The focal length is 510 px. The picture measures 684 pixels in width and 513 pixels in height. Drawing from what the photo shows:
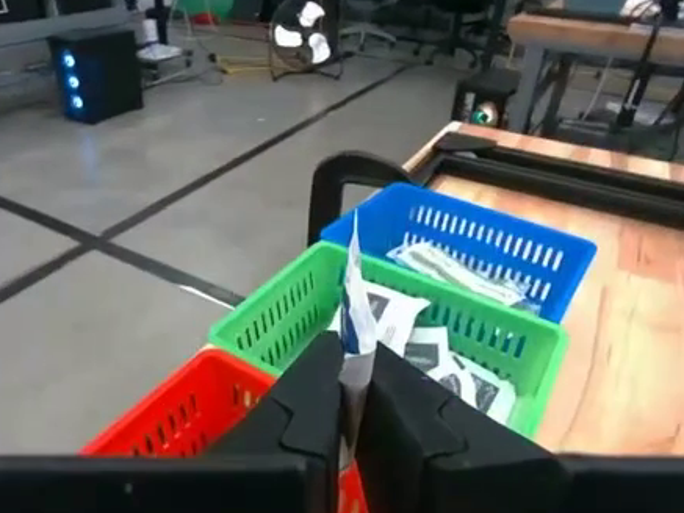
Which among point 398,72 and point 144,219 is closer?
point 144,219

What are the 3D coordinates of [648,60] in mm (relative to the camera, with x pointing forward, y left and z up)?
(1498, -854, 549)

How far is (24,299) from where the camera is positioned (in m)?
1.64

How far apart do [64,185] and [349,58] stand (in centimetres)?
315.8

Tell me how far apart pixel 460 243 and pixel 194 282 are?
4.997 feet

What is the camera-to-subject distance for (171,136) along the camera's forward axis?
298.5cm

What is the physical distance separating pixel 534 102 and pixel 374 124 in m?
1.67

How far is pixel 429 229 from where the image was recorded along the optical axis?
0.41 meters

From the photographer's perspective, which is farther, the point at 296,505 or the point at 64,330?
the point at 64,330

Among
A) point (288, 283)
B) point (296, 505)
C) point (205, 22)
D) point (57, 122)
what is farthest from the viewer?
point (205, 22)

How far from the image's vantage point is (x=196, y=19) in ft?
17.25

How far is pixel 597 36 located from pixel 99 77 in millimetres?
2725

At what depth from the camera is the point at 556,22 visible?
1.59 metres

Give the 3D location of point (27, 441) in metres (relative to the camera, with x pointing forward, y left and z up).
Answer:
(1.180, 0.783, -0.462)

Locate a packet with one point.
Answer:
[354,304]

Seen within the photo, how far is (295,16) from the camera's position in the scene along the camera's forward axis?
12.835 ft

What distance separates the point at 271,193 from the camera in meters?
2.43

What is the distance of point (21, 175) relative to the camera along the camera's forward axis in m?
2.43
